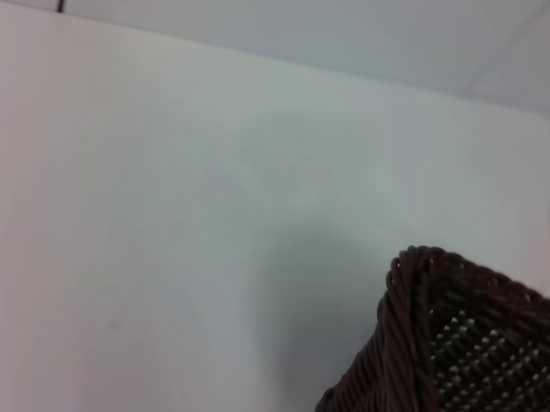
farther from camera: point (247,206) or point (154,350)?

point (247,206)

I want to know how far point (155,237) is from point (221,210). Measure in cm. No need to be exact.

5

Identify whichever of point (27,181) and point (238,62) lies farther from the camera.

point (238,62)

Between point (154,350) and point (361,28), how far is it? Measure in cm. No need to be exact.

30

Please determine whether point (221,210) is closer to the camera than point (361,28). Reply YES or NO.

YES

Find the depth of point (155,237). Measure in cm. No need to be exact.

31

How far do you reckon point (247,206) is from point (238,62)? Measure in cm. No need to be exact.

14

